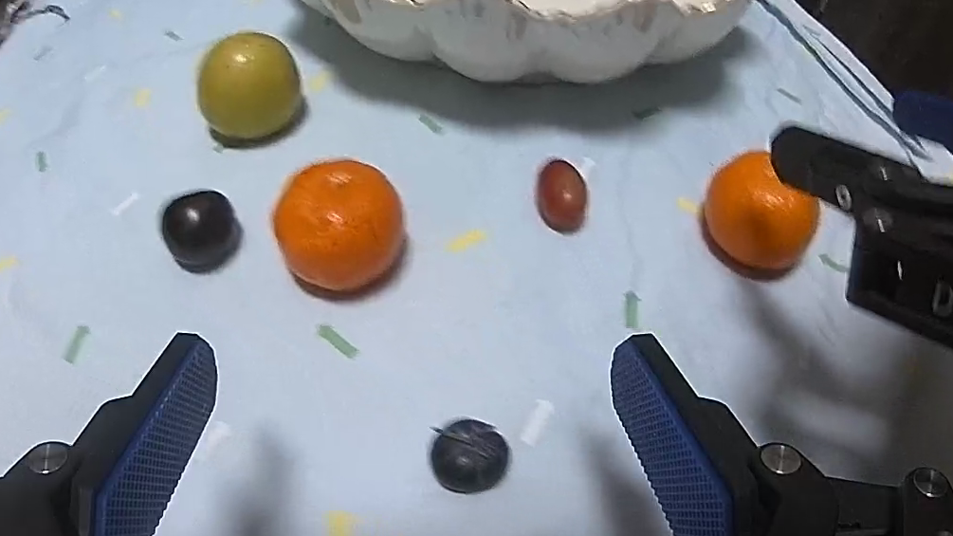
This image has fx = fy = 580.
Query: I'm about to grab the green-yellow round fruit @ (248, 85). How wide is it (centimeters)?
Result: 4.7 cm
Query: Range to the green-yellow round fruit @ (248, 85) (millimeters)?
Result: 236 mm
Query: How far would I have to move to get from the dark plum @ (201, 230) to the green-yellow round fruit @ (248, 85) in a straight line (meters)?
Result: 0.070 m
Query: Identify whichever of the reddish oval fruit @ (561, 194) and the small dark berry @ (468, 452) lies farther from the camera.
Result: The reddish oval fruit
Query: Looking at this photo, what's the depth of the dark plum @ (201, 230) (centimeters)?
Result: 19.6 cm
